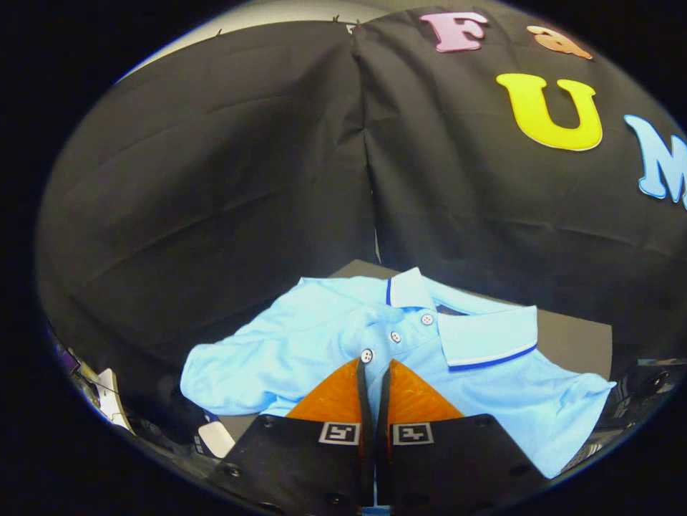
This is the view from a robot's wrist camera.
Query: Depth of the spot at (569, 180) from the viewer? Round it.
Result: It's 15 in away.
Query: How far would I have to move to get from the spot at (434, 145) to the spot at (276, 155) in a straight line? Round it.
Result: Somewhere around 18 in.
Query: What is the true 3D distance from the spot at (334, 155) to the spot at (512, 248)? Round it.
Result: Looks like 25 in.
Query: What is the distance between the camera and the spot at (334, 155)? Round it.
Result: 26 in or so.
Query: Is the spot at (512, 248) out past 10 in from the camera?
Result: Yes.
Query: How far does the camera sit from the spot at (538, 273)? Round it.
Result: I'd say 22 in.
